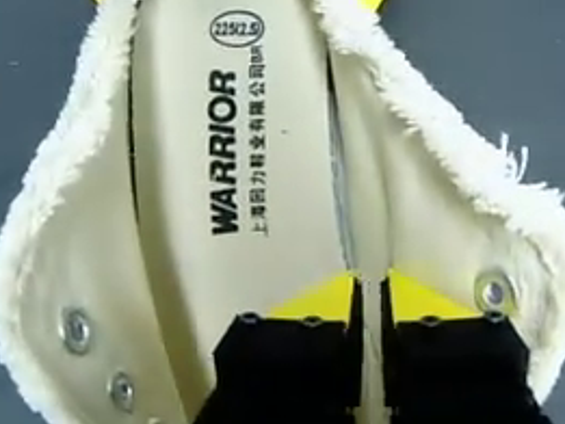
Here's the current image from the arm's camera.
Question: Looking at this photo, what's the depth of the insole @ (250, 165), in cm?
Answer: Estimated at 13.1cm.

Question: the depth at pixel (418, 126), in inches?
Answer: Its depth is about 3.8in.

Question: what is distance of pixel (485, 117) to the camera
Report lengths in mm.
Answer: Somewhere near 153mm.

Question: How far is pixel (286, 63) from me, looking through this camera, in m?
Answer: 0.128m, roughly.

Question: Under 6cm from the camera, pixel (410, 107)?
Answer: No.

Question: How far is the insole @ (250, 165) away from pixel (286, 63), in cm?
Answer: The distance is about 3.1cm.

